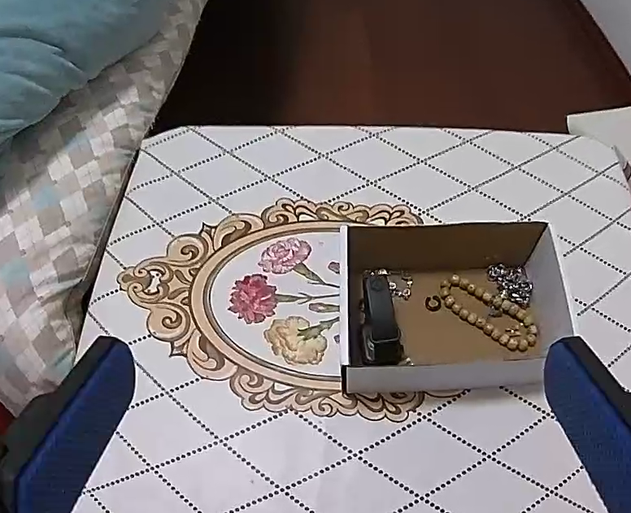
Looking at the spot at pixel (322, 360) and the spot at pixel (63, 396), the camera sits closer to the spot at pixel (63, 396).
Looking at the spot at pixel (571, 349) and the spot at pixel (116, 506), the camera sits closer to the spot at pixel (571, 349).
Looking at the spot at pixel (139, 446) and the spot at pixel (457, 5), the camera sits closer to the spot at pixel (139, 446).
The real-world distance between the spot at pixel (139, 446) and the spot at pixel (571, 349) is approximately 37.8 centimetres.
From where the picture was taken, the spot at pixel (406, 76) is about 130.0 centimetres away.
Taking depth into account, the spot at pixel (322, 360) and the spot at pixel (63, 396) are 34.5 centimetres apart.
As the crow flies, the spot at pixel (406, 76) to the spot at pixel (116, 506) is 125.2 centimetres.
